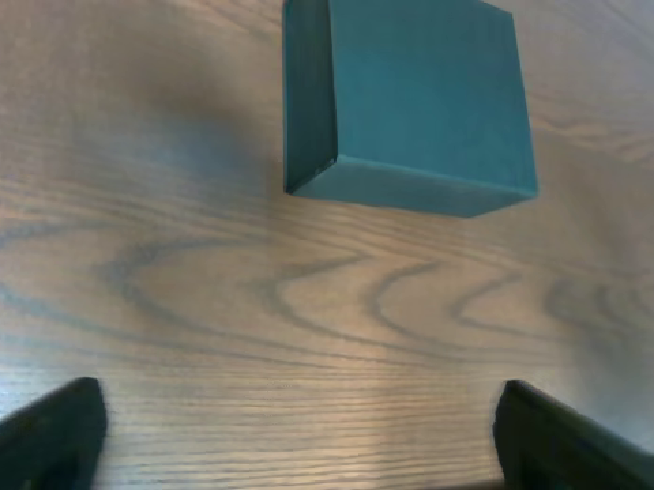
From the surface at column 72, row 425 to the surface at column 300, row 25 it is 0.355 m.
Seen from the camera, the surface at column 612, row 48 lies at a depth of 0.675 m.
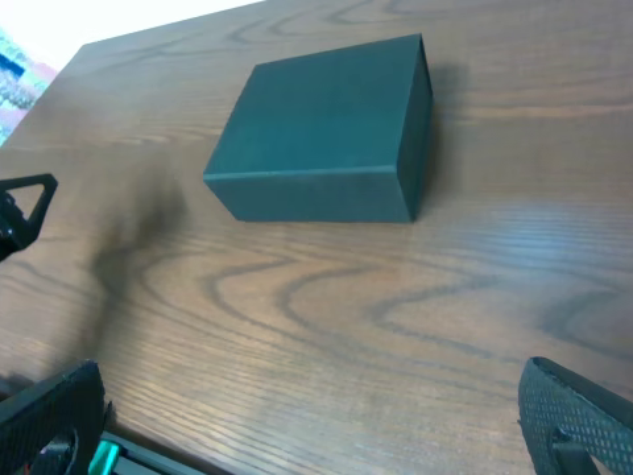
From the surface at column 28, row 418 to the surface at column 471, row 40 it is 0.581 m.
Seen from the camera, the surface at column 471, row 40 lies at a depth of 0.526 m.
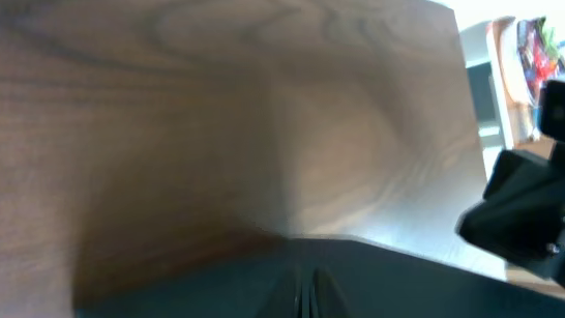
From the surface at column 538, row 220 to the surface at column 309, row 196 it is 0.237 m.
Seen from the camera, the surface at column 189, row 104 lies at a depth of 0.307 m.
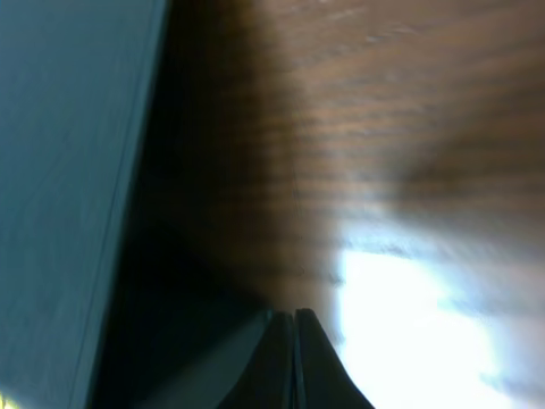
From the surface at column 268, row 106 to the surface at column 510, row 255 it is 0.090 m.
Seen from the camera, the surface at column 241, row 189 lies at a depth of 0.148 m.
